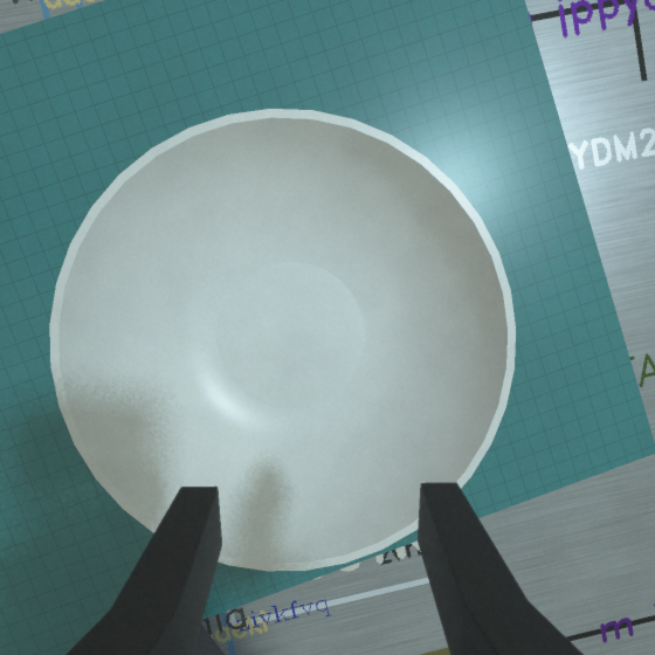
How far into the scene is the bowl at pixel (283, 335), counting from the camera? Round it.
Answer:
21 cm.
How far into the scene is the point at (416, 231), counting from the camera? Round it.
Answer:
19 cm.
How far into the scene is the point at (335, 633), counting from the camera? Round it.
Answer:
23 cm.
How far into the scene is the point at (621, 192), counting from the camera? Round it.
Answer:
22 cm.
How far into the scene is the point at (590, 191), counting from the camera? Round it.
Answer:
22 cm.
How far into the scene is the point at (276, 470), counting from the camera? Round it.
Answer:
21 cm.
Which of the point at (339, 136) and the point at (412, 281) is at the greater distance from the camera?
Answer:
The point at (412, 281).
